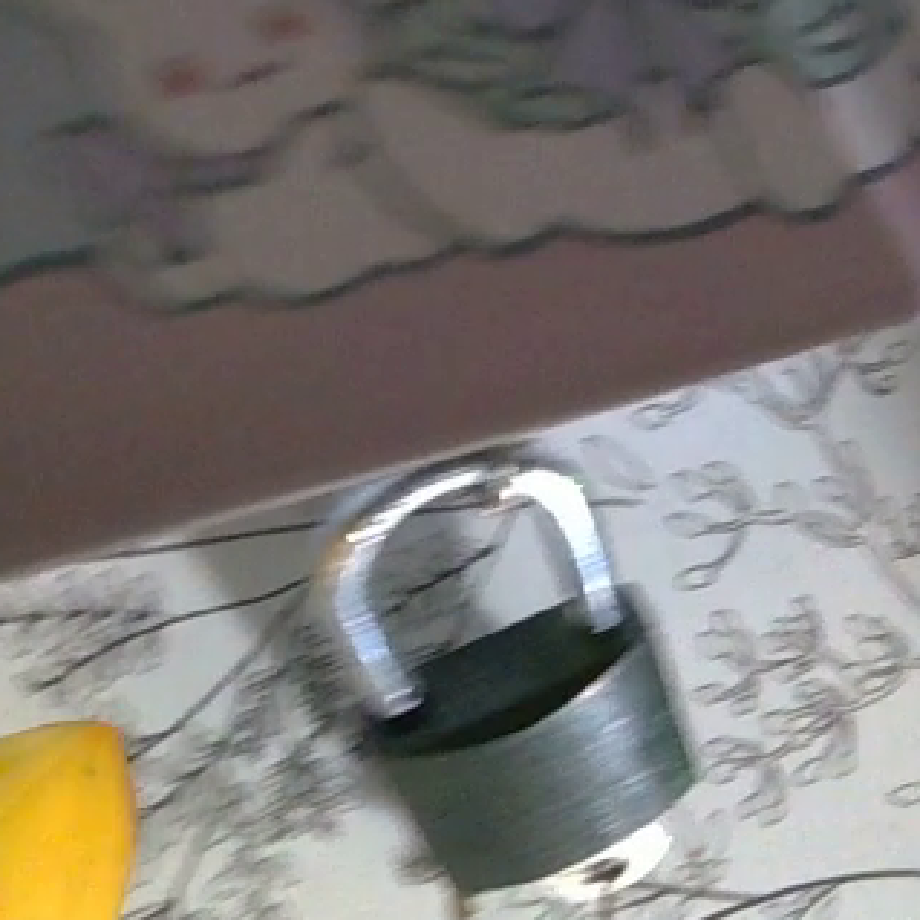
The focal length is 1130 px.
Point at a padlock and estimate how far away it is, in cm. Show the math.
Location: (532, 748)
Endpoints: (364, 716), (643, 621)
Span in the image = sqrt((643 - 364)**2 + (716 - 621)**2) = 295 px
Actual span ~ 3.1 cm
Depth = focal length * actual span / span in the image = 1130 * 3.1 / 295 = 11.9 cm
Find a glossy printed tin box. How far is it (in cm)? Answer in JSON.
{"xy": [165, 96], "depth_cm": 5.6}
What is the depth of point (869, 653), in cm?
16.8
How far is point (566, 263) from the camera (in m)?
0.065
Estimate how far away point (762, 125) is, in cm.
7.5
